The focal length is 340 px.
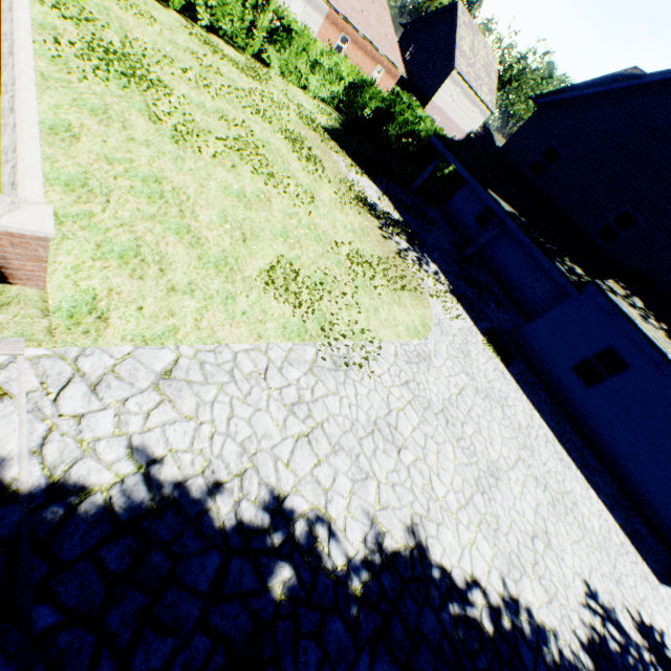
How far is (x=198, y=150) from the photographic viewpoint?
8.06 meters

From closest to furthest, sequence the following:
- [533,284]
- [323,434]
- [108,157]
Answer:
[323,434]
[108,157]
[533,284]

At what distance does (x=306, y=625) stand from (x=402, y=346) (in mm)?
5808

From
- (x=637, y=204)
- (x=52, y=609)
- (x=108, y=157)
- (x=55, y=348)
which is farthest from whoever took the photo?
(x=637, y=204)

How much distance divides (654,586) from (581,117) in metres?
19.1

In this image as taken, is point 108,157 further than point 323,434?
Yes

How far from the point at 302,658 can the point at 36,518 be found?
2846 millimetres

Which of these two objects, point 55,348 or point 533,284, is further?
point 533,284

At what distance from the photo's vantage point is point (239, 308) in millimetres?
5777

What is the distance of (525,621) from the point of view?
17.7ft

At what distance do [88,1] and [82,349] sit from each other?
11763 millimetres

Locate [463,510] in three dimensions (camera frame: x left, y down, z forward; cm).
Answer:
(-233, 316, 608)

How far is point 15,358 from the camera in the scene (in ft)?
11.4

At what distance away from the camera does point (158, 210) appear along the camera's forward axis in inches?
238

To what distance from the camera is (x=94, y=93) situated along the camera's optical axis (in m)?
7.02

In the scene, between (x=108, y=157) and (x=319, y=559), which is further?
(x=108, y=157)

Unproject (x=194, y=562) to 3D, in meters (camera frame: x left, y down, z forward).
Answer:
(1.40, 2.25, 3.33)

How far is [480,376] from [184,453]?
28.0ft

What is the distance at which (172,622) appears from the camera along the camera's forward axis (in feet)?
9.80

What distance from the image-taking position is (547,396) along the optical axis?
12.3 m

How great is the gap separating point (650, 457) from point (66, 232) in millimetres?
16349

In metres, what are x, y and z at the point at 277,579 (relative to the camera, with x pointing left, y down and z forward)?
(0.64, 2.67, 3.67)

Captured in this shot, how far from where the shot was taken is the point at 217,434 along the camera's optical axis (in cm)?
424
